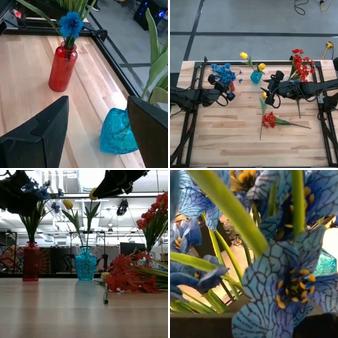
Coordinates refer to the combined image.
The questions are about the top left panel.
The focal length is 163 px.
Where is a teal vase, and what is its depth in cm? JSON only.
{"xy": [117, 133], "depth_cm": 29.3}
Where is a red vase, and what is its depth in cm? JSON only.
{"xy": [63, 68], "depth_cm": 37.3}
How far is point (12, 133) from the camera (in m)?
0.06
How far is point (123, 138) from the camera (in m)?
0.29
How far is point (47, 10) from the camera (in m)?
0.25
